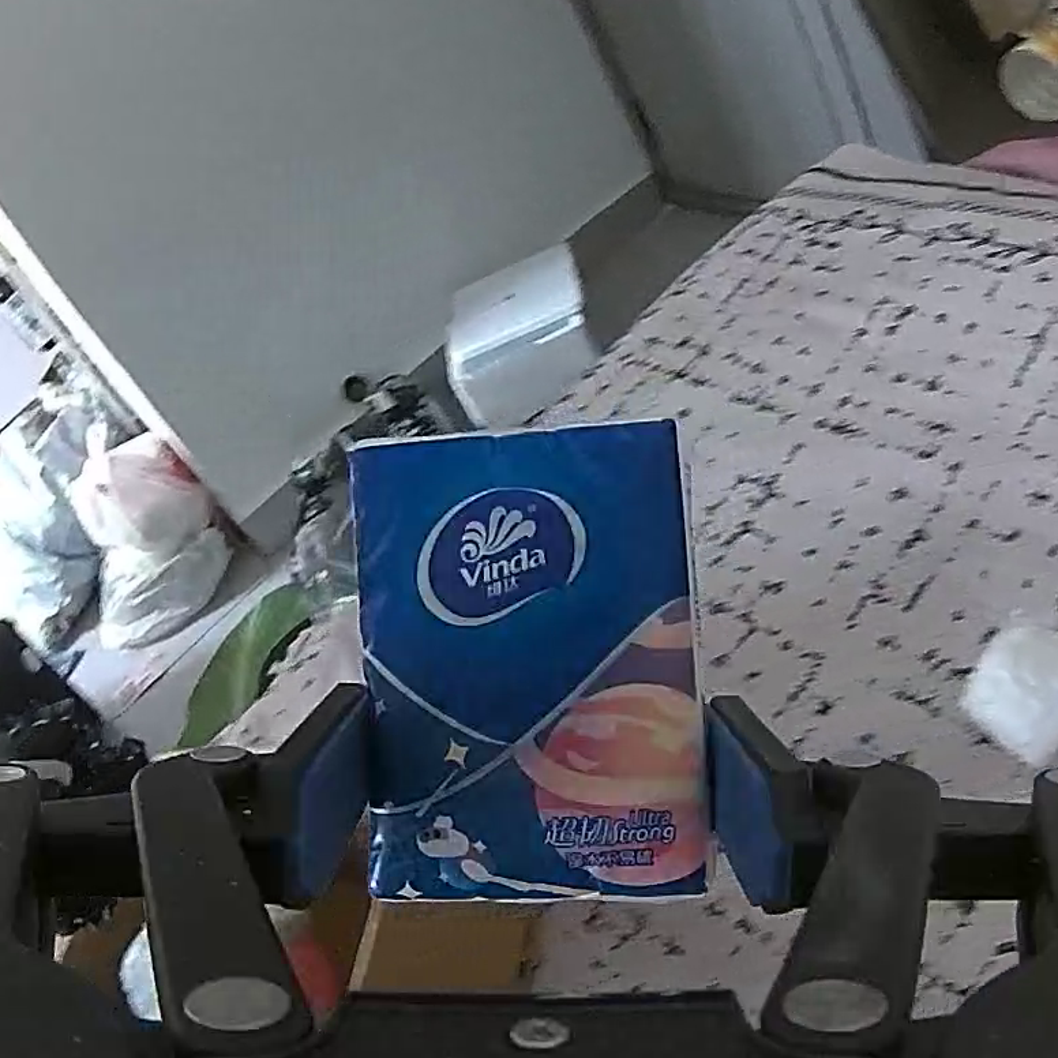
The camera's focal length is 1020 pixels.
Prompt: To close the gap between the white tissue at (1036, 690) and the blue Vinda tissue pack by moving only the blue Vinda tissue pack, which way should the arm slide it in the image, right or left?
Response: right

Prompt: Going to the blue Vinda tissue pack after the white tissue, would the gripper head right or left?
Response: left

